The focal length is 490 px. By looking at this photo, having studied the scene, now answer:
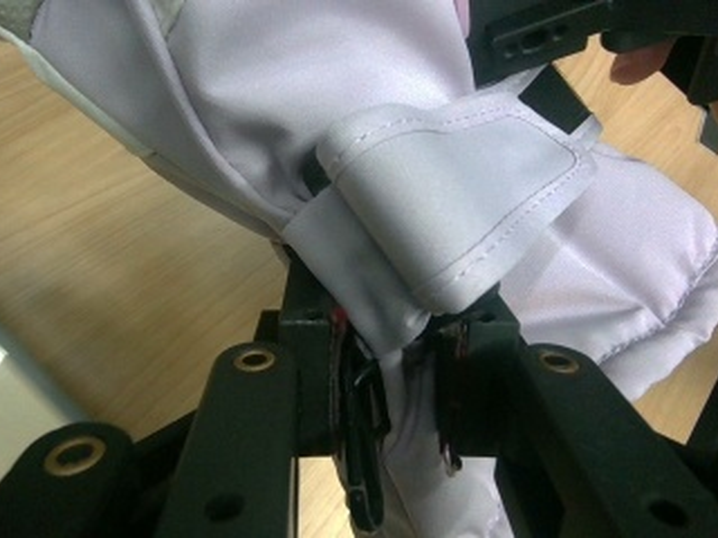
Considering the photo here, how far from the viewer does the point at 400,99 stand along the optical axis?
0.089 metres

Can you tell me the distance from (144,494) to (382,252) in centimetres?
5.0

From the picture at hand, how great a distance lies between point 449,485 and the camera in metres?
0.089

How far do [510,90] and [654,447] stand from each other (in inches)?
2.92

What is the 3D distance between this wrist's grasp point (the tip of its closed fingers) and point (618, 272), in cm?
6.2

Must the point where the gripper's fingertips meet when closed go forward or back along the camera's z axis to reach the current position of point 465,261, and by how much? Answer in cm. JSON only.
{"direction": "back", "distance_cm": 3.6}

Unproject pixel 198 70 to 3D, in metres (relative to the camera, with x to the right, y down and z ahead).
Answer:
(-0.026, -0.033, 0.078)

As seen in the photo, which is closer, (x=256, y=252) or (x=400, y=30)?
(x=400, y=30)

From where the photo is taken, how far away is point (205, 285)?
0.815 feet

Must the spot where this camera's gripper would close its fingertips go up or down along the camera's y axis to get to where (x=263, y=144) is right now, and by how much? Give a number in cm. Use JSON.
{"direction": "up", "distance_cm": 2.9}

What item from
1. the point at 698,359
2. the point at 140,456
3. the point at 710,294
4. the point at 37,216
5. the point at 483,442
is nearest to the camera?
the point at 140,456

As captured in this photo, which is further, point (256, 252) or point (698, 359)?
point (698, 359)

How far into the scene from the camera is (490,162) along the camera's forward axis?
8.9cm

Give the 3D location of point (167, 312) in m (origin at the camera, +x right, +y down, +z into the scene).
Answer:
(-0.096, 0.022, 0.237)

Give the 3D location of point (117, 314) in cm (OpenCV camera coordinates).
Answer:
(-11.7, 2.2, 22.9)

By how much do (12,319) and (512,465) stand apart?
229 mm

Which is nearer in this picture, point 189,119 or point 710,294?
point 189,119

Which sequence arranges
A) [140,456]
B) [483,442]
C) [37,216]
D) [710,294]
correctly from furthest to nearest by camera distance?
[37,216] → [710,294] → [483,442] → [140,456]

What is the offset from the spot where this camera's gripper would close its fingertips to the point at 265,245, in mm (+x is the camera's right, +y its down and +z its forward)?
(-55, -21, 154)

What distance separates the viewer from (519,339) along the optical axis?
79mm

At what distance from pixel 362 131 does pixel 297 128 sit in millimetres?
12

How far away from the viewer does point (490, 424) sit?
0.083 meters

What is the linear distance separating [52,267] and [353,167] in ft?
0.689

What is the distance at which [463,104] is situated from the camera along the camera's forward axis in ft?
0.308

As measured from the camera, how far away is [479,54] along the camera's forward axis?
0.320 ft

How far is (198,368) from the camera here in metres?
0.233

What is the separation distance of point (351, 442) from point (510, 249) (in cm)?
4.3
